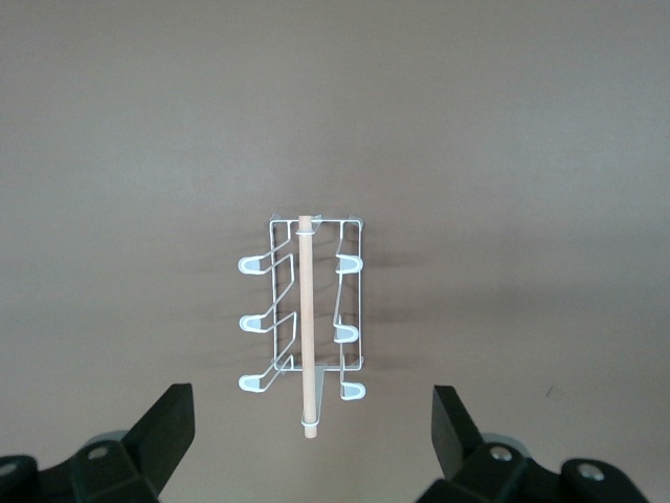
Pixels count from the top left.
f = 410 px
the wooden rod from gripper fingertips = 27.2 cm
